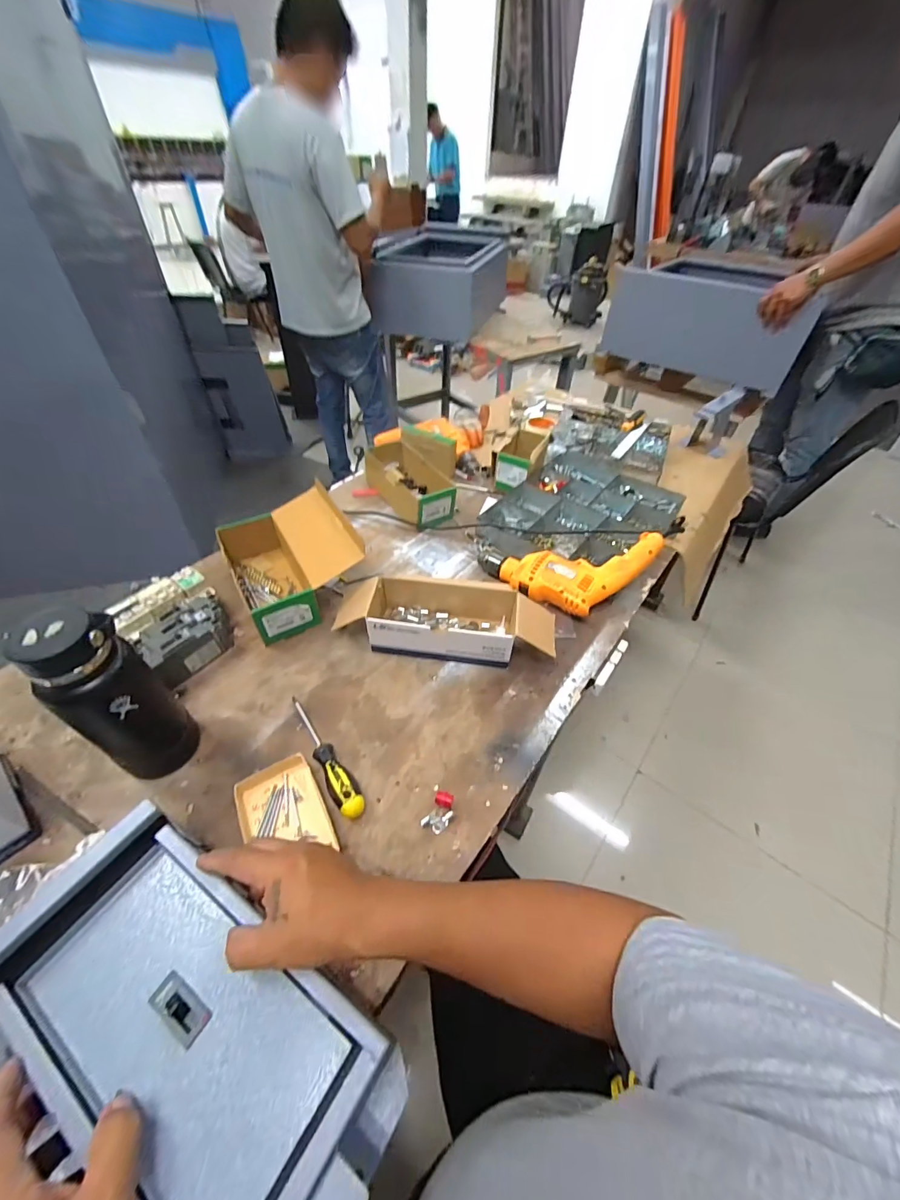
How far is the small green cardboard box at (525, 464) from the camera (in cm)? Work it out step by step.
Opposite edges: (519, 428), (519, 485)
Real size across the line of sight ~ 13.6 cm
Size in pixels = 485 - 428 = 57 px
Focal length ~ 430 px
Distance = focal length * real size / size in pixels = 430 * 13.6 / 57 = 102.6 cm
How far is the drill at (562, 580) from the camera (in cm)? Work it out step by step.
Opposite edges: (483, 566), (666, 542)
Real size across the line of sight ~ 32.3 cm
Size in pixels = sqrt((666 - 483)**2 + (566 - 542)**2) = 185 px
Distance = focal length * real size / size in pixels = 430 * 32.3 / 185 = 75.1 cm
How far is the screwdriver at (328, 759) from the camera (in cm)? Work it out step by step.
Opposite edges: (296, 698), (357, 820)
Real size across the line of sight ~ 17.7 cm
Size in pixels = sqrt((357 - 296)**2 + (820 - 698)**2) = 136 px
Distance = focal length * real size / size in pixels = 430 * 17.7 / 136 = 56.0 cm
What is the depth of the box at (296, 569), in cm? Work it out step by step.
Opposite edges: (239, 592), (359, 535)
Real size across the line of sight ~ 23.4 cm
Size in pixels = sqrt((359 - 239)**2 + (592 - 535)**2) = 133 px
Distance = focal length * real size / size in pixels = 430 * 23.4 / 133 = 75.7 cm
